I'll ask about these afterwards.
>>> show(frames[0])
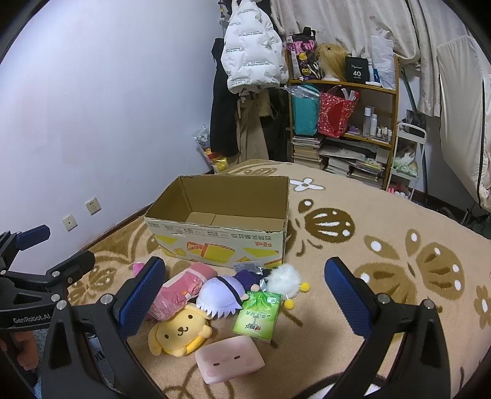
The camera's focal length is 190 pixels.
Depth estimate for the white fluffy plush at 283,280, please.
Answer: about 25.8 centimetres
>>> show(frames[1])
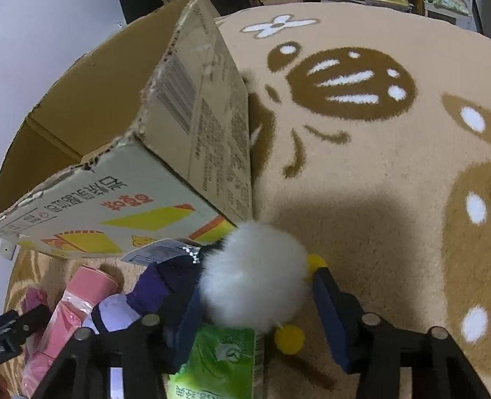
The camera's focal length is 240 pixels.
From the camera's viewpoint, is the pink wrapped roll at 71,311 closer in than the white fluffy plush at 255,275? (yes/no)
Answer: no
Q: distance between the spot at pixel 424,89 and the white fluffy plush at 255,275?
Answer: about 20.6 centimetres
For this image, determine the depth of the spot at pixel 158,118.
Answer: about 6.9 centimetres
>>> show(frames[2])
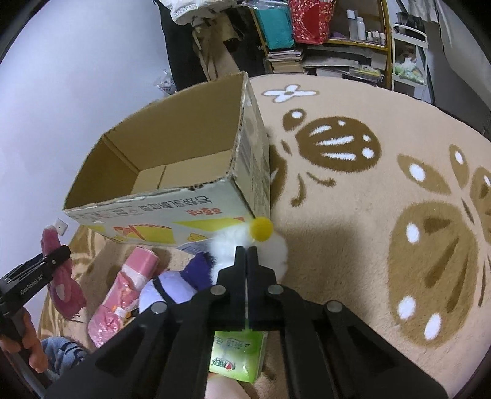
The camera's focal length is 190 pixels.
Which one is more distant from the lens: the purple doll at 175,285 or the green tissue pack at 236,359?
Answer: the purple doll
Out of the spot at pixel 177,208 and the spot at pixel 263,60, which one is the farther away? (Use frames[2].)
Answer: the spot at pixel 263,60
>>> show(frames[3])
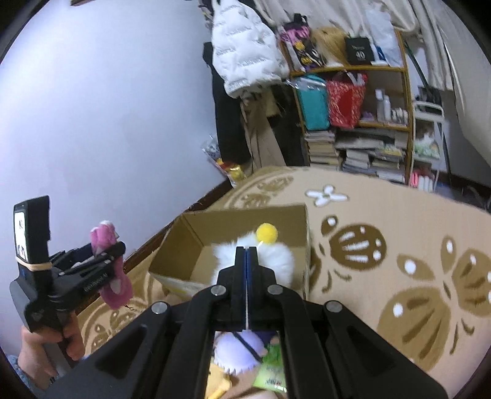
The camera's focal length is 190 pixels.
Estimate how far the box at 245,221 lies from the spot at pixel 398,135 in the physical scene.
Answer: about 105.1 centimetres
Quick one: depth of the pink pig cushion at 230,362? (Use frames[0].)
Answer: about 15.8 centimetres
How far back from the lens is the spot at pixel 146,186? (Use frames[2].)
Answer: about 28.2 centimetres
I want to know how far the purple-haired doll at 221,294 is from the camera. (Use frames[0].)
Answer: about 23.8 centimetres
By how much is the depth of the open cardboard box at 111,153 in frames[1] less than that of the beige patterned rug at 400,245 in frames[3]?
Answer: 20.5 centimetres
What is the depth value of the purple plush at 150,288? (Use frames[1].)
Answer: about 12.5 centimetres
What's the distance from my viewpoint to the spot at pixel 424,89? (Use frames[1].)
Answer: about 15.4 centimetres
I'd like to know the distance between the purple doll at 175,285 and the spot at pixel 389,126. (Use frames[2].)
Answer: about 34.3 centimetres
